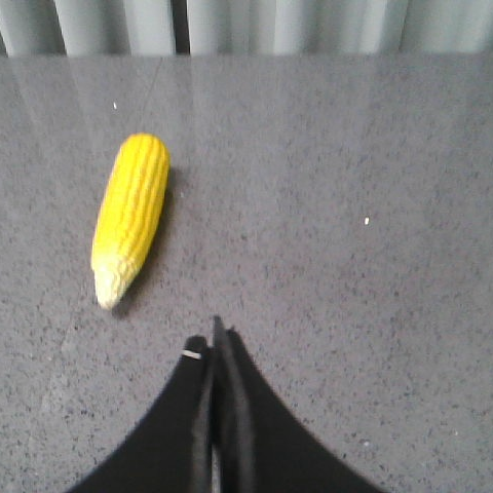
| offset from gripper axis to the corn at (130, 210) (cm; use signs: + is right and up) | -6, -5 |
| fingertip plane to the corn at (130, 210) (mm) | 273 |
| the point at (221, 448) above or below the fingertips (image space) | below |
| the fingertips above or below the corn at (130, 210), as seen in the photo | below |
